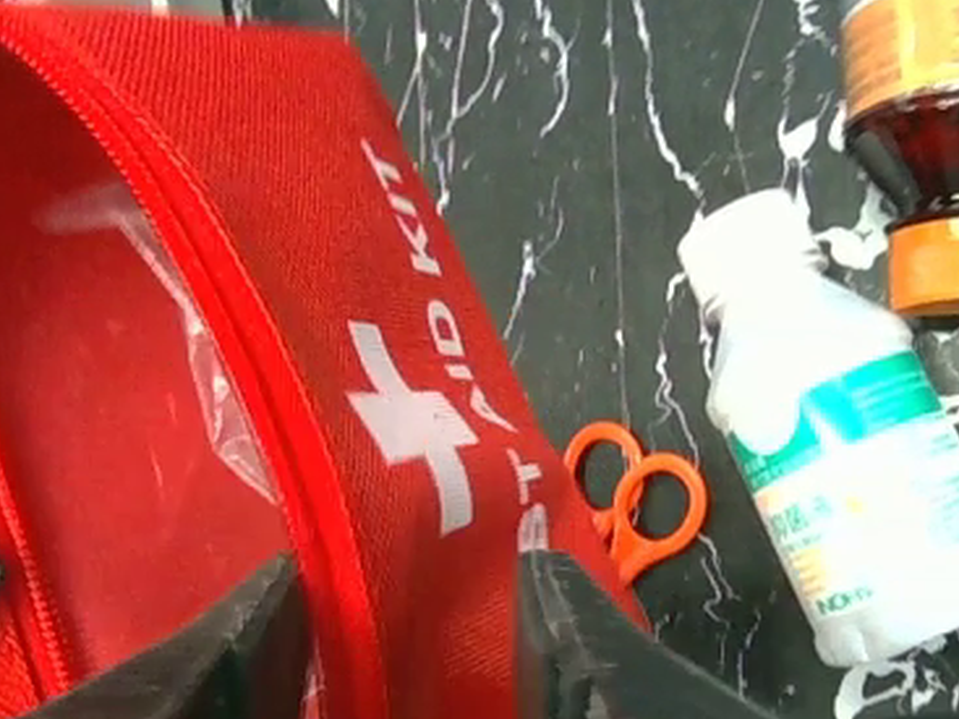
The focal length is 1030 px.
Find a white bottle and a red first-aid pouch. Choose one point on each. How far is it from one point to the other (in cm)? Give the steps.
White bottle: at (879, 516), depth ≈ 20.1 cm
Red first-aid pouch: at (103, 288), depth ≈ 16.6 cm
Gap in the image plane ≈ 14.5 cm
Depth gap = 20.1 − 16.6 = 3.5 cm
Total distance = √(gap in the image plane² + depth gap²) = √(14.5² + 3.5²) = 14.9 cm
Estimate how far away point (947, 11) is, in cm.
19.2
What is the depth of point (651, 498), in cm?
27.1
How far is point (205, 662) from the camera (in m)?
0.097
